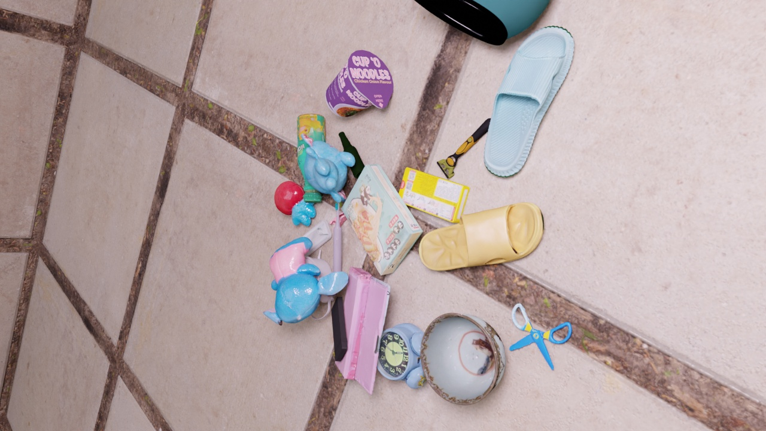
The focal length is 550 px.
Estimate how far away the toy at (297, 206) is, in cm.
136.5
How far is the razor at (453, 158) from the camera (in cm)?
106.3
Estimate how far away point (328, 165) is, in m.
1.151
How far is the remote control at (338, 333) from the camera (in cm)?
121.3
